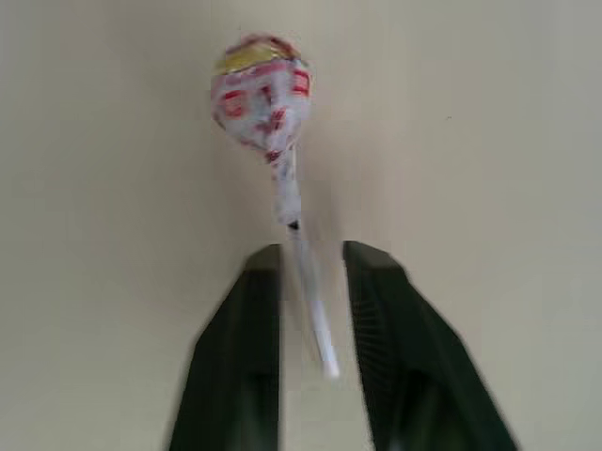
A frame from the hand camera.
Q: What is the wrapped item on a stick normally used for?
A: It is normally eaten as a sweet treat.
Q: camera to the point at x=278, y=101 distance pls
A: 0.084 metres
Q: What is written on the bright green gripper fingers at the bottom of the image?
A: The gripper fingers are black, not green.
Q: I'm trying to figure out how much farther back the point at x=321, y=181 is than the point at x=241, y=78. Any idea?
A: 0.022 metres
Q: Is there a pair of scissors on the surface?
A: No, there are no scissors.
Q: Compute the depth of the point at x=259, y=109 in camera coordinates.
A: 0.085 metres
